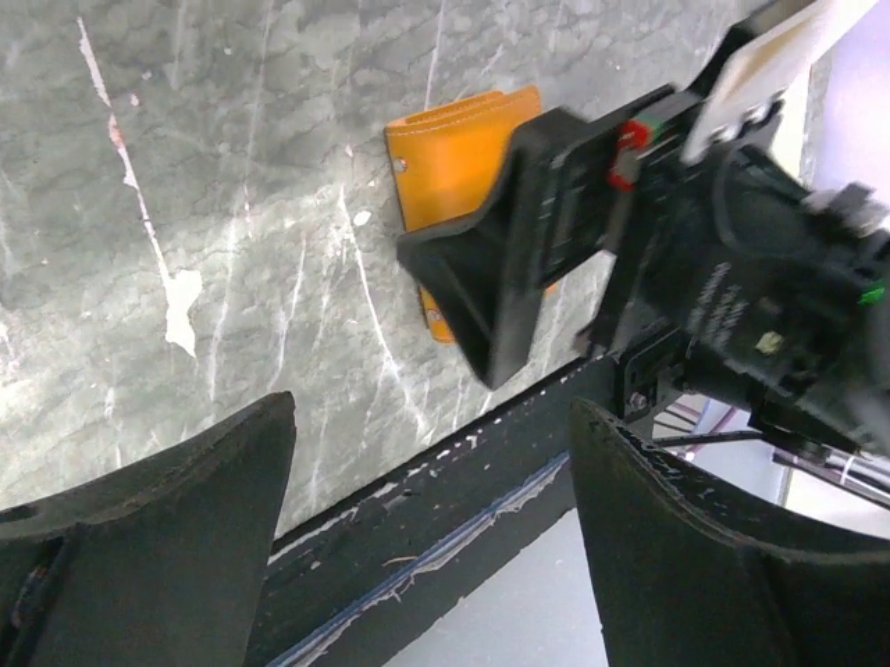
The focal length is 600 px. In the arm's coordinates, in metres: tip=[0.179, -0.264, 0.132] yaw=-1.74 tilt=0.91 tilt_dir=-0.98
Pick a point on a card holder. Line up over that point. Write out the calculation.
Card holder: pixel (456, 139)
Going straight down, the gripper lands at: (228, 309)
Offset right in the picture ≈ 0.090 m
Offset up in the picture ≈ 0.064 m
Picture right, in the arm's axes = (cos(yaw), sin(yaw)) = (cos(-1.74), sin(-1.74)) = (-0.168, -0.986)
Picture up, in the arm's axes = (-sin(yaw), cos(yaw)) = (0.986, -0.168)
Move = offset right × picture right + offset up × picture up = 0.090 × (-0.168, -0.986) + 0.064 × (0.986, -0.168) = (0.048, -0.099) m
Goal = tip + move = (0.179, -0.264) + (0.048, -0.099) = (0.227, -0.363) m
Length of the move = √(0.048² + (-0.099)²) = 0.110 m
Lined up before the move (within 0.02 m)? 0.110 ≥ 0.02, so no
